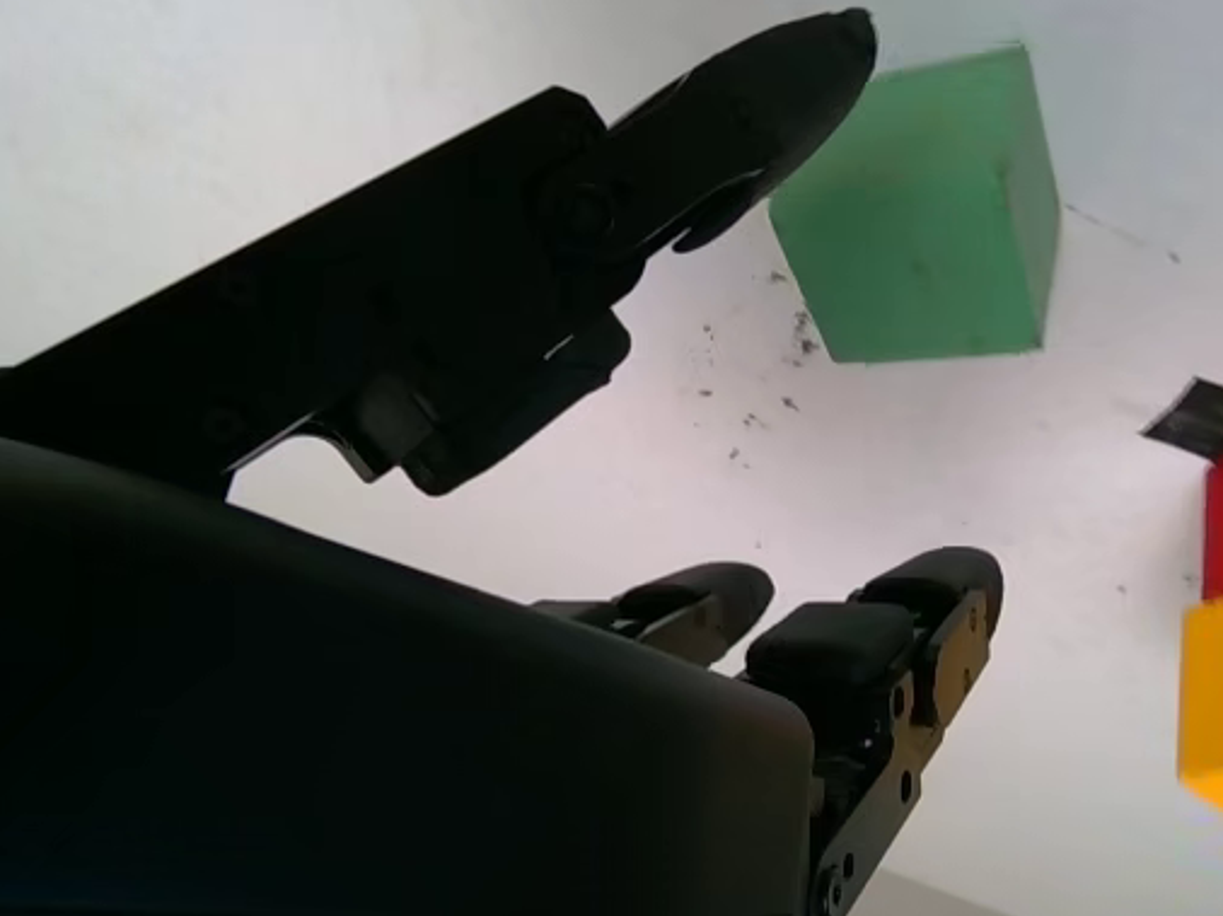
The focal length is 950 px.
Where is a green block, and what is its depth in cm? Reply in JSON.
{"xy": [924, 201], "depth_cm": 18.5}
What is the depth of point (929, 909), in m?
0.767
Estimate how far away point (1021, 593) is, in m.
0.373
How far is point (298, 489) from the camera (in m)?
0.523
